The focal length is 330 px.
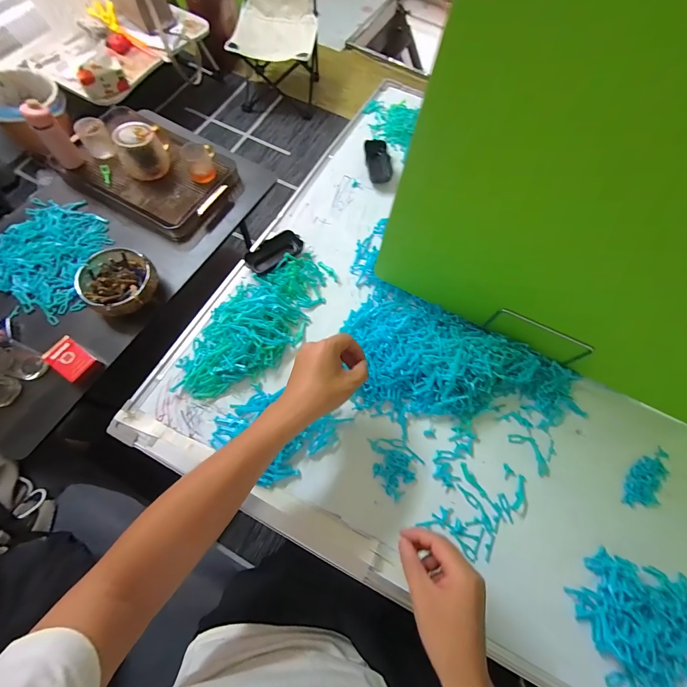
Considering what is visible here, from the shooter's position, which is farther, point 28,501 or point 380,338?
point 28,501

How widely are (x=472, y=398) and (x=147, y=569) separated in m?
0.452

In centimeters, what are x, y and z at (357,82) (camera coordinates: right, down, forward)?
(6.9, -127.8, 160.8)

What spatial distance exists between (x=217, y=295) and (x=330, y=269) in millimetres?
205

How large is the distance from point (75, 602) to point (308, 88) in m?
1.825

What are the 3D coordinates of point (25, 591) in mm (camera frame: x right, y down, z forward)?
(-488, 380, 504)

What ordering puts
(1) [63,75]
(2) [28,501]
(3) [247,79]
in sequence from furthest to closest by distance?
(3) [247,79], (1) [63,75], (2) [28,501]

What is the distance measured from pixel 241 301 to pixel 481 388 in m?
0.408

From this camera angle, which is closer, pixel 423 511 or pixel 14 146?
pixel 423 511

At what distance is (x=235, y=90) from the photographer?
1.574m

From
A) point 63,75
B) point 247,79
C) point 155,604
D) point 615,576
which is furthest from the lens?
point 247,79

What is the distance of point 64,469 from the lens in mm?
890

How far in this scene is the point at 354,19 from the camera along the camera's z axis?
1.817 metres

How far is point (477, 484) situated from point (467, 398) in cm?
12.3

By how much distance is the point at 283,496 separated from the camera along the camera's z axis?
45.3 centimetres

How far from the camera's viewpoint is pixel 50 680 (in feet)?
0.734

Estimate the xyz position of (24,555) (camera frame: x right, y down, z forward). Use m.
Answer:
(-0.523, 0.347, 0.538)

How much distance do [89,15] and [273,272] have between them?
1.464 meters

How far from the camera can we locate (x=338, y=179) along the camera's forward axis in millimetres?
698

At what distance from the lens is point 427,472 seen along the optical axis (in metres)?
0.482

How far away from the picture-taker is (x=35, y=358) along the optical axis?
25.79 inches

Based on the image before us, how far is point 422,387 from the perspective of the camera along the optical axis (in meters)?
0.510

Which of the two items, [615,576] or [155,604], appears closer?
[155,604]
